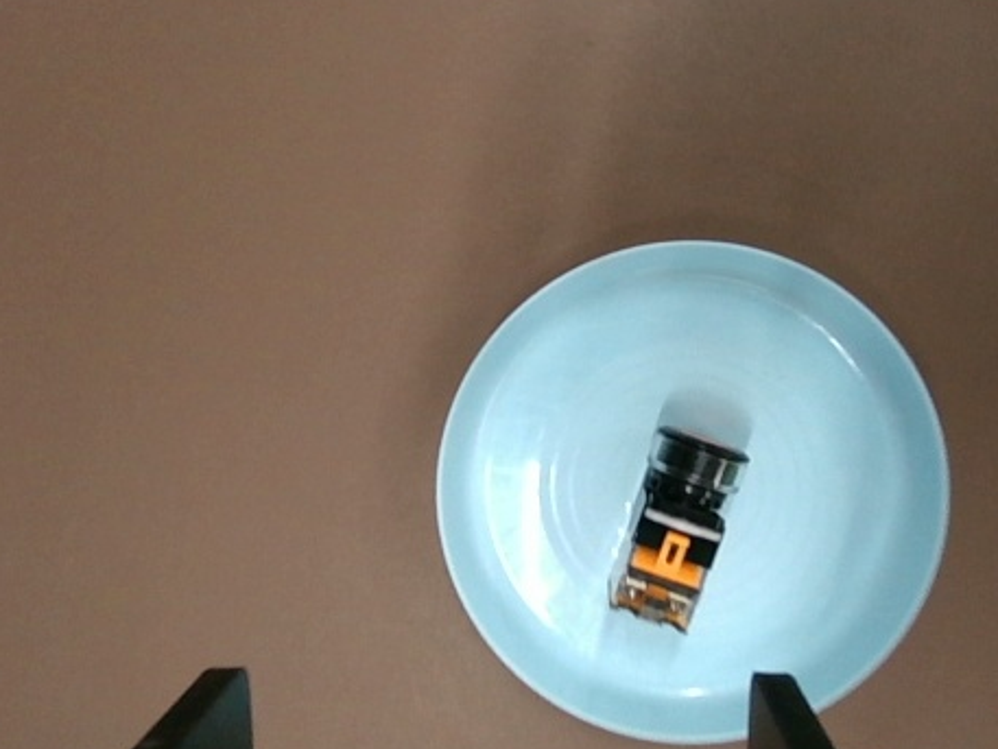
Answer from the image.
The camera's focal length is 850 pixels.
Query: I'm about to grab the blue plate. How wide is it?
Result: Around 0.186 m, I'd say.
Query: Estimate how far from the lens the blue plate is.
Result: Close to 0.311 m.
